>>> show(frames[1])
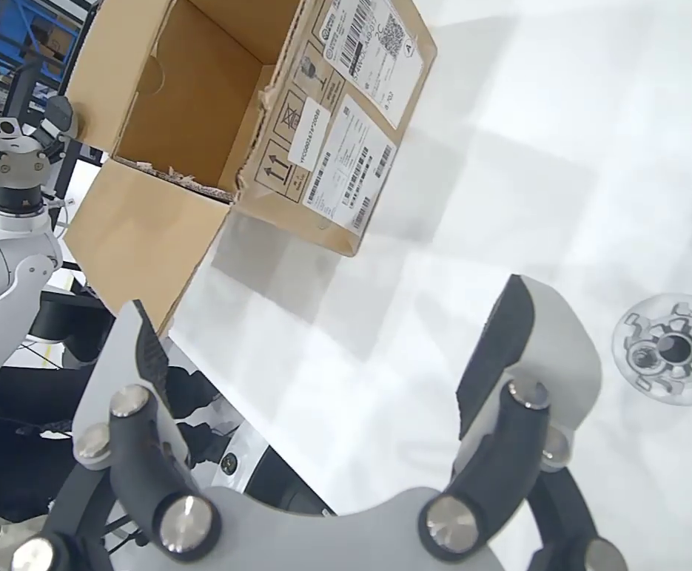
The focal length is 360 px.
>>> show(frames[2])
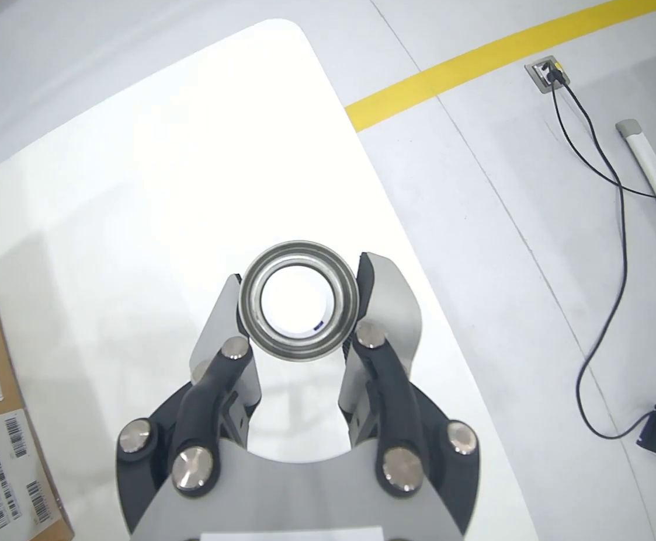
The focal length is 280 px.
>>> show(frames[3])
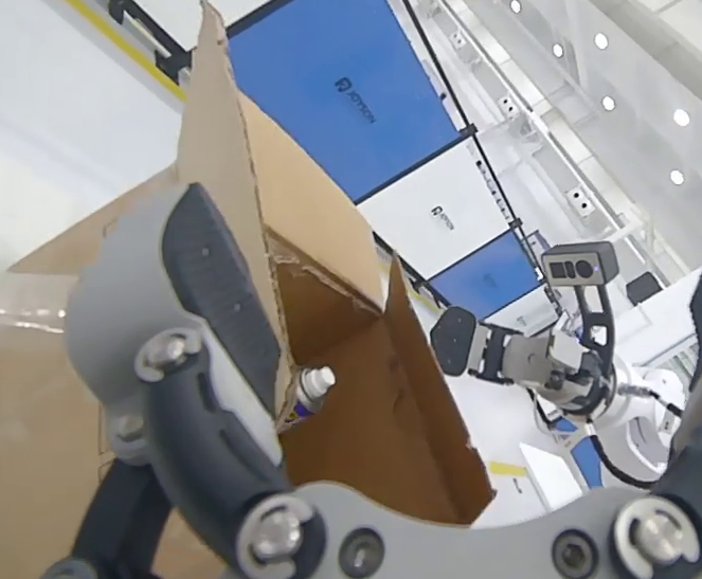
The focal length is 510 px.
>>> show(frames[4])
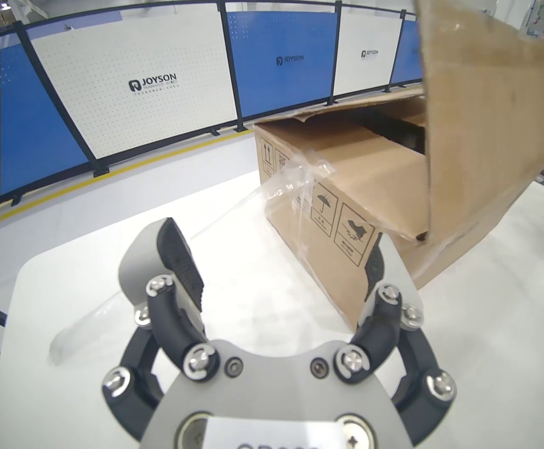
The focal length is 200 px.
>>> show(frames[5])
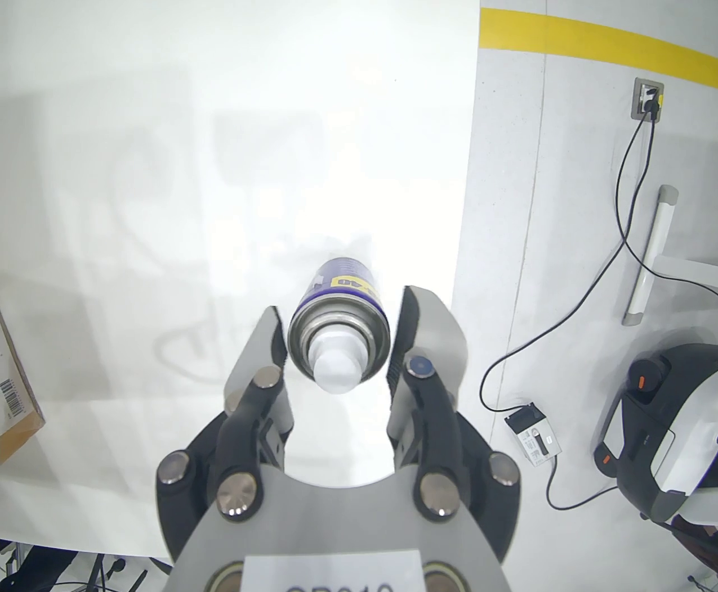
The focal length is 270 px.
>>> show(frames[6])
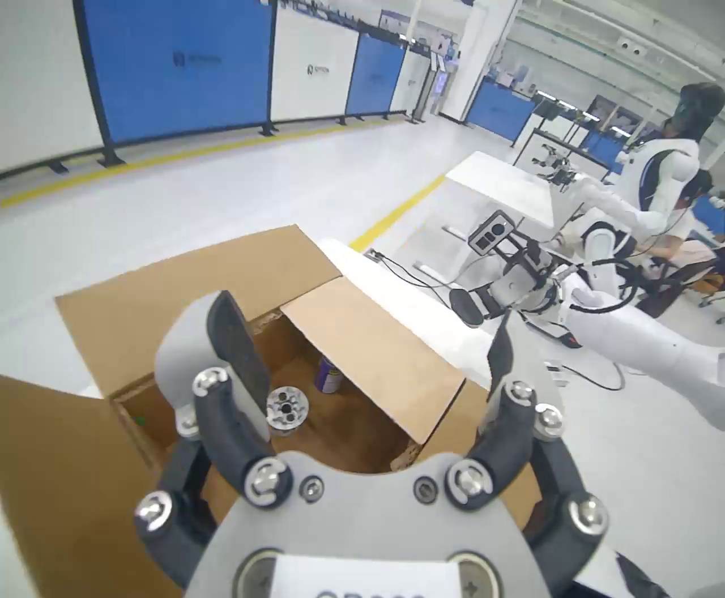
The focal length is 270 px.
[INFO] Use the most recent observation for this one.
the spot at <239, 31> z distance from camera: 190 cm
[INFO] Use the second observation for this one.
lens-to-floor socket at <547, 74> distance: 92 cm
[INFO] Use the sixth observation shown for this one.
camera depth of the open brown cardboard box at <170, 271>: 31 cm
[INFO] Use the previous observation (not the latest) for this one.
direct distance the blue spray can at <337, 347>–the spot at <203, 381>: 18 cm
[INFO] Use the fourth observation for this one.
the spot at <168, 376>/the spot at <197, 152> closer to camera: The spot at <168, 376>
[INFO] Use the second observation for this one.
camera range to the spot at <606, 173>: 84 cm
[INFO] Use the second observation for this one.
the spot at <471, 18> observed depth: 95 cm
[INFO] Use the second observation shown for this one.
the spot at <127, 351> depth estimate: 21 cm
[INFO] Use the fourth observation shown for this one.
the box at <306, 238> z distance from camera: 25 cm
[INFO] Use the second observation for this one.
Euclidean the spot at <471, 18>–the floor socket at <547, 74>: 33 cm
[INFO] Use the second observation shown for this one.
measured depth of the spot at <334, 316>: 10 cm
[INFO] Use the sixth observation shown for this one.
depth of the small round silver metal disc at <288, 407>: 40 cm
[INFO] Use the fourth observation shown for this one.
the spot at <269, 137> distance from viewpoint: 24 cm
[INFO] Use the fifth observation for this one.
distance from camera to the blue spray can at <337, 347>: 9 cm
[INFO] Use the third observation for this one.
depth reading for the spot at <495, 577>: 6 cm
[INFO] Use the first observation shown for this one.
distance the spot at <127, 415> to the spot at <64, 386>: 107 cm
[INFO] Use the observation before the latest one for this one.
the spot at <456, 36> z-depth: 15 cm
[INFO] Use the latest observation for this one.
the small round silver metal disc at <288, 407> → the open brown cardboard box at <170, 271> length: 24 cm
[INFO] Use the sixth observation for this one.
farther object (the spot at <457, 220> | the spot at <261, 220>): The spot at <457, 220>
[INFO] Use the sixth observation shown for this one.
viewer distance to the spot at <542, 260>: 32 cm
